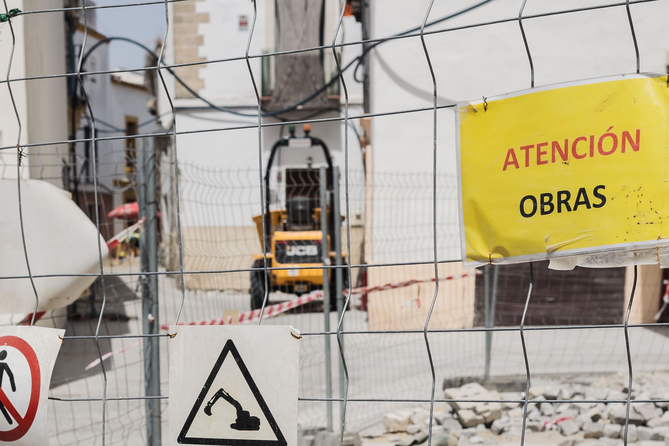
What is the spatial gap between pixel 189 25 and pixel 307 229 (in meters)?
7.54

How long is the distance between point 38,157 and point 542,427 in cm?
594

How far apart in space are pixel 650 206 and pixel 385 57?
1112cm

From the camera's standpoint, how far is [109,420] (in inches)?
287

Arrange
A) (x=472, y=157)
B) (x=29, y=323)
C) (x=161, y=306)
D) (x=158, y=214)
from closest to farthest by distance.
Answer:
(x=472, y=157)
(x=29, y=323)
(x=158, y=214)
(x=161, y=306)

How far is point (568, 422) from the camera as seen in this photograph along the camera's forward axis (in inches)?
288

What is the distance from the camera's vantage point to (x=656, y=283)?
42.0ft

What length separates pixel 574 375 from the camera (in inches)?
359

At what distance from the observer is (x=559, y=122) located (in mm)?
2335

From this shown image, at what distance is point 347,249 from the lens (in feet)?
11.4

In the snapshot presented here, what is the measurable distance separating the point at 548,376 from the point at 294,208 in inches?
297

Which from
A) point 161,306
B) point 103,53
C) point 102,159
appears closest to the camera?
point 161,306

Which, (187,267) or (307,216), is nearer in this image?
(187,267)

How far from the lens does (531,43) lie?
1228 cm

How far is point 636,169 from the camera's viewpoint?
228 centimetres

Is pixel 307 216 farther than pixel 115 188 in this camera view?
Yes

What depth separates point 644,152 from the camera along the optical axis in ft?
7.43

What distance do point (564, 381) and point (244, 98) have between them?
13.1 m

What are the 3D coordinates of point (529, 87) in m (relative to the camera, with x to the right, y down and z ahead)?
(0.46, -0.32, 2.30)

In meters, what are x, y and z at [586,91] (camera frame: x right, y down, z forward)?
(0.59, -0.31, 2.30)

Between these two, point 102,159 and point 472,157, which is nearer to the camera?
point 472,157

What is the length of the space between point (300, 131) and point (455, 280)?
7545 mm

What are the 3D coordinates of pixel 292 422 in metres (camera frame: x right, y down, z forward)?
(-0.11, 0.53, 2.46)
